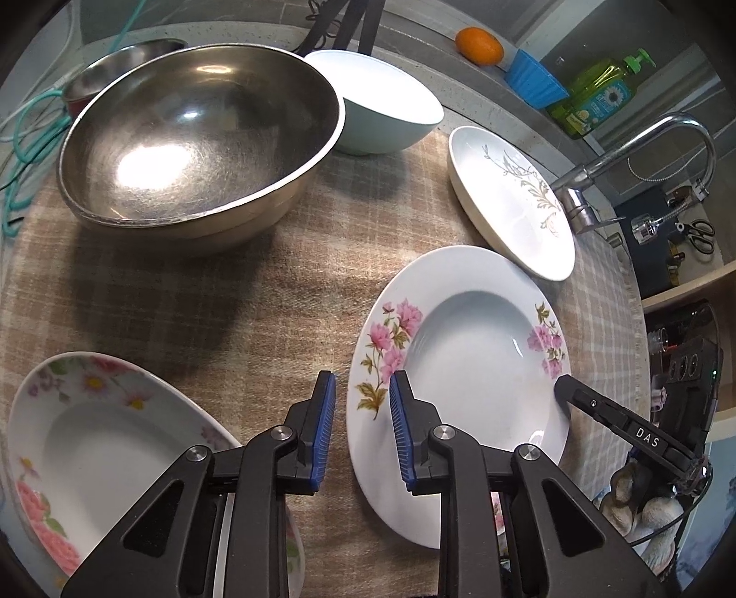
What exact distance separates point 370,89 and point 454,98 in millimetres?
281

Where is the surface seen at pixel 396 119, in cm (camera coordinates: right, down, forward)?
(1.9, -10.9, 13.9)

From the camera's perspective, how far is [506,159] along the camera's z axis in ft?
0.885

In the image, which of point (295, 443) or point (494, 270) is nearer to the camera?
point (295, 443)

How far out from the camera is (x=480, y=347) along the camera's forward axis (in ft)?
0.603

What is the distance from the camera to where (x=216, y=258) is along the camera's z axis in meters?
0.141

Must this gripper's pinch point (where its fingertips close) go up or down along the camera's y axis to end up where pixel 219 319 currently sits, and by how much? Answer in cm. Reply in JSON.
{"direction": "up", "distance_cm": 2.7}

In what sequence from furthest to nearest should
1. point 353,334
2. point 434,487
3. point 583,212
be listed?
point 583,212 → point 353,334 → point 434,487

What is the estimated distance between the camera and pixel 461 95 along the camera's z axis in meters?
0.319

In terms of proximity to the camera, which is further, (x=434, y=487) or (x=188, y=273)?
(x=188, y=273)

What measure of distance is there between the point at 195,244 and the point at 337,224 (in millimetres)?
100

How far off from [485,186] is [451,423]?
22.9cm

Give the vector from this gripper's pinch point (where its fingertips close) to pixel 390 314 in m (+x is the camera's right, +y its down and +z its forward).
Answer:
(0.014, -0.030, 0.014)

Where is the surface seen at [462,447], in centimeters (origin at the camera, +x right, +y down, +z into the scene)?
(2.9, 4.1, 7.0)

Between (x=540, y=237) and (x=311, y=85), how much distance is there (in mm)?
272

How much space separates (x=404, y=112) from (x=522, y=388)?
0.703 feet

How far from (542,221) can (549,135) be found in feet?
0.857

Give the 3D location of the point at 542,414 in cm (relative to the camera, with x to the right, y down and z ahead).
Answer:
(14.4, 8.8, 18.2)

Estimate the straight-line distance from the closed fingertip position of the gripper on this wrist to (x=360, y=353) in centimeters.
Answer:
1.2

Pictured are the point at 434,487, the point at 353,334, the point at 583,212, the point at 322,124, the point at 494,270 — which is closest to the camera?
the point at 434,487

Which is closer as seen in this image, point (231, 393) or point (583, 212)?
point (231, 393)

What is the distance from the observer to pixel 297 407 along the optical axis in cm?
9.4

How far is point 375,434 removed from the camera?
0.412 ft

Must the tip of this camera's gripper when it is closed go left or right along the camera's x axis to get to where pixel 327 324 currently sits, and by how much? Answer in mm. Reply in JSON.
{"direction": "left", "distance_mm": 20}

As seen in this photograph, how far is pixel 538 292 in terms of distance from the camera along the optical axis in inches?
7.87

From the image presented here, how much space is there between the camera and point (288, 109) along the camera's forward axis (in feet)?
0.421

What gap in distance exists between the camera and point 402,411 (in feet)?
0.309
